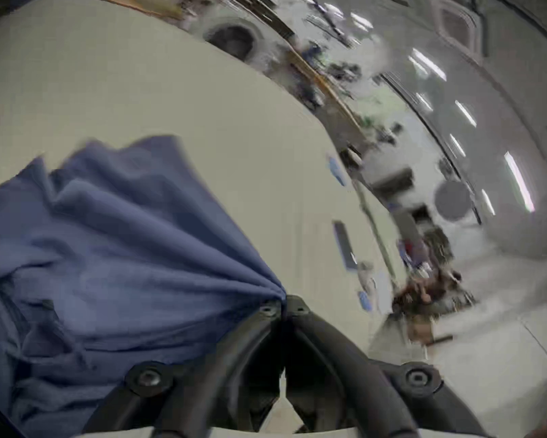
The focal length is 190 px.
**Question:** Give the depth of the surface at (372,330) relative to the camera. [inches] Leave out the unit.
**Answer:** 19.7

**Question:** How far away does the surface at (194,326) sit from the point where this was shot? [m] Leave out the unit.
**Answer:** 0.147

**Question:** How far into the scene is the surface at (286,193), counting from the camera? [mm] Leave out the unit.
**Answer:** 457

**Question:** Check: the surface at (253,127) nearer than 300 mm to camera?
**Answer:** No.

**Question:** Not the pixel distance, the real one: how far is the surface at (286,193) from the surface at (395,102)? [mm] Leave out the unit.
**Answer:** 5462

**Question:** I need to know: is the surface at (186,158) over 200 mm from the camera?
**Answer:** Yes.

